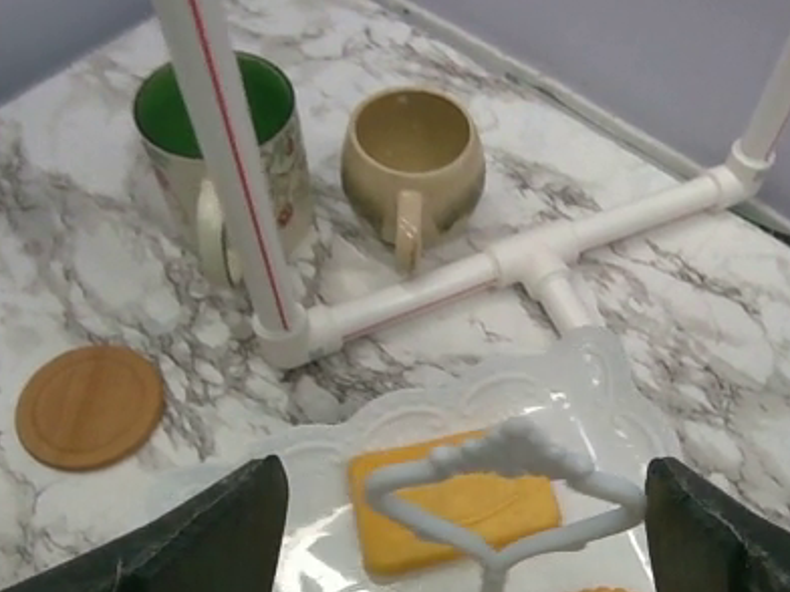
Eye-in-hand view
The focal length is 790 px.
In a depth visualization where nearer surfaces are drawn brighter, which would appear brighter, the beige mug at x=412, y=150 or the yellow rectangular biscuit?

The yellow rectangular biscuit

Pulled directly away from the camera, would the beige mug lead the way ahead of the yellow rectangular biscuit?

Yes

